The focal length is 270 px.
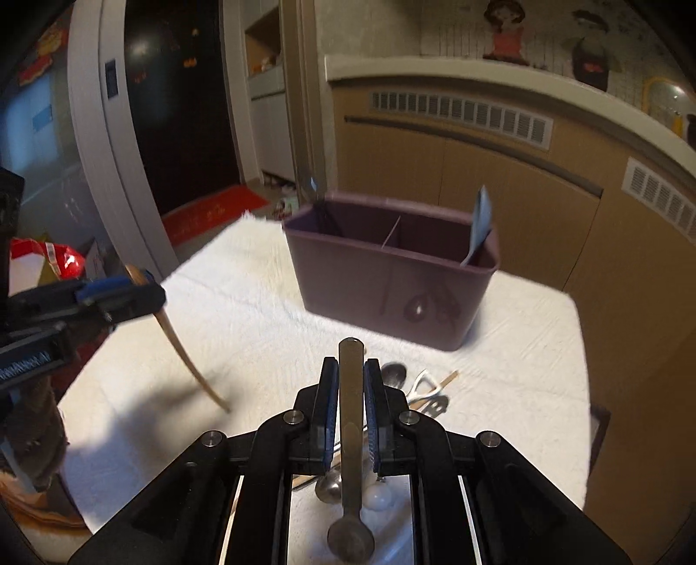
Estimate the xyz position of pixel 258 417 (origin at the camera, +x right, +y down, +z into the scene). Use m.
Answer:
(-0.079, 0.108, 0.207)

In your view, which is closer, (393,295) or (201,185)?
(393,295)

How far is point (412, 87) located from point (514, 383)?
0.776 meters

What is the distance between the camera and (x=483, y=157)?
1.832 feet

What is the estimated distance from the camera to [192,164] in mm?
1777

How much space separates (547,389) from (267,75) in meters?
2.058

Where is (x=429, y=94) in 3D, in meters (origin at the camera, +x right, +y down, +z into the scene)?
(0.222, -0.551, 0.562)

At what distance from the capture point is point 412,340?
0.848 feet

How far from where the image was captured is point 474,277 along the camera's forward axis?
183 millimetres

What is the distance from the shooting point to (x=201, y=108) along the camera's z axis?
1.524 m

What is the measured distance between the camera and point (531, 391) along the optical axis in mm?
205

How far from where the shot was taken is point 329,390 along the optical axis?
0.096 m

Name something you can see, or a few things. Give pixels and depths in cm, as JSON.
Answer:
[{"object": "dark metal utensil", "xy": [351, 417], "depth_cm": 10.0}, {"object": "peeler", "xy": [424, 387], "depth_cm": 22.4}]

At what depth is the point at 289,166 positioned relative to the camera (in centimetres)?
167.5

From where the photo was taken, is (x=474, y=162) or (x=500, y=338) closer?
(x=500, y=338)

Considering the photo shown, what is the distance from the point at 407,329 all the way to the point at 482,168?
1.856ft

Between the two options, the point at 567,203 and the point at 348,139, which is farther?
the point at 348,139

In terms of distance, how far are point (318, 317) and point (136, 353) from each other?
0.242 m
